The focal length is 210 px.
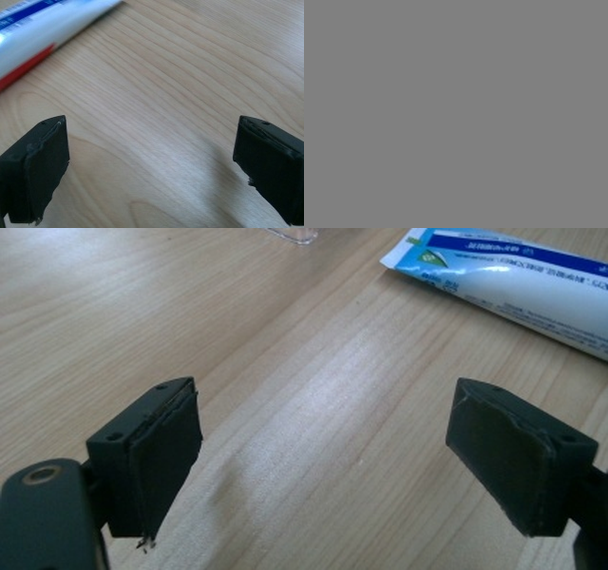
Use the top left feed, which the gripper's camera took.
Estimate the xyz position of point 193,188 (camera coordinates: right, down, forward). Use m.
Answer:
(0.021, 0.038, 0.108)

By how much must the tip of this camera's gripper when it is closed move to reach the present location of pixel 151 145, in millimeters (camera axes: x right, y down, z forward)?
(1, 12, 5)

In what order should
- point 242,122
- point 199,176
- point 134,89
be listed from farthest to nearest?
point 134,89 → point 199,176 → point 242,122

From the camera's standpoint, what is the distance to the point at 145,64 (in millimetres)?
145

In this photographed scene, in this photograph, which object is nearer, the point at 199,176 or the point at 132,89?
the point at 199,176

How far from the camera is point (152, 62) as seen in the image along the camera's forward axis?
0.15 m

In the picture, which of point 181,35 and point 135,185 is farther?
point 181,35

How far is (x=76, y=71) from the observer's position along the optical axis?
0.462 ft

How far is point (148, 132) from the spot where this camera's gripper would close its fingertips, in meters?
0.01

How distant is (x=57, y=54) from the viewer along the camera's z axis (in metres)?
0.15

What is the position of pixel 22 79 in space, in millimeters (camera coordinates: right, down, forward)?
(-91, -24, 136)

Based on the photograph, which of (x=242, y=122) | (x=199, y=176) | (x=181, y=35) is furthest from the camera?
(x=181, y=35)

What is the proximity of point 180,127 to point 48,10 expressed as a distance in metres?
0.12

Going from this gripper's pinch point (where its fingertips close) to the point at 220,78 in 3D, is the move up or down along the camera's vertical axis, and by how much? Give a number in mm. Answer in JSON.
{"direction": "up", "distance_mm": 30}

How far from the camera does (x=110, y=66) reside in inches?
5.66

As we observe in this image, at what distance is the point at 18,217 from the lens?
2.38 inches

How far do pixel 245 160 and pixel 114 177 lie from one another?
6.3 cm

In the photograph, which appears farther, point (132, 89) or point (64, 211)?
point (132, 89)

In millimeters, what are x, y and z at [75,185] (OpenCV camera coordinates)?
(-41, 38, 106)

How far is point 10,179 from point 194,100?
106 millimetres

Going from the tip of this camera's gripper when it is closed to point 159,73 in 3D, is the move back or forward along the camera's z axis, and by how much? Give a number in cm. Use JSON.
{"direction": "forward", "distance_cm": 2.9}

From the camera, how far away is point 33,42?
126 millimetres

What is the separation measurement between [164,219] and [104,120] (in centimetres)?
6.3

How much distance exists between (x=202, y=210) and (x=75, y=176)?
6.7 cm

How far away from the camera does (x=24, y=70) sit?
132mm

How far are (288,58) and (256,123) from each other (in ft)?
0.30

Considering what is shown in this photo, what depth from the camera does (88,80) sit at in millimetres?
138
